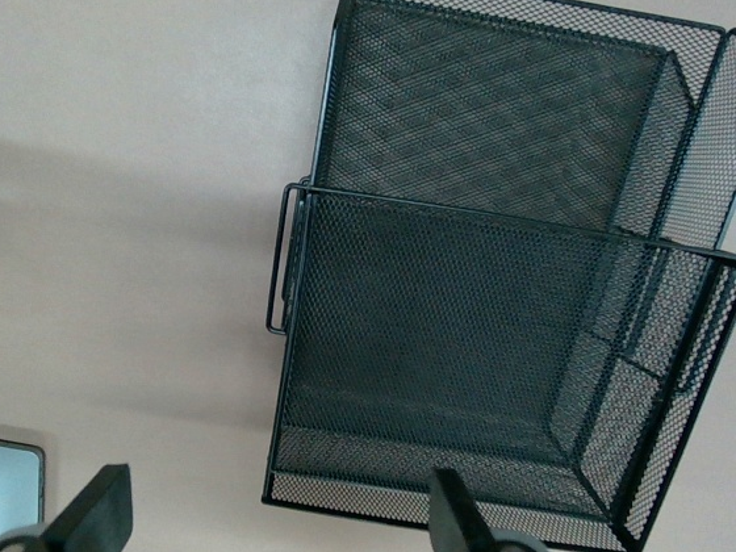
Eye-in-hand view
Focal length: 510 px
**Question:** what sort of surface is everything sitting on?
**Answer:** It's a plain, off-white surface.

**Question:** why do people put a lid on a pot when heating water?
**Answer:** A lid traps heat and steam, so the water boils faster.

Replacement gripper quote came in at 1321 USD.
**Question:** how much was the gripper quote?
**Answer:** The quote was 1321 USD.

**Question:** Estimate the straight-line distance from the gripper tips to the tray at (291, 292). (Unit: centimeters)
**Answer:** 15.3 cm

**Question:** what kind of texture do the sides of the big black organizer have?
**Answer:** They're a fine metal mesh with lots of small holes.

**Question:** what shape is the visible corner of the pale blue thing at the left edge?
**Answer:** Rounded corner

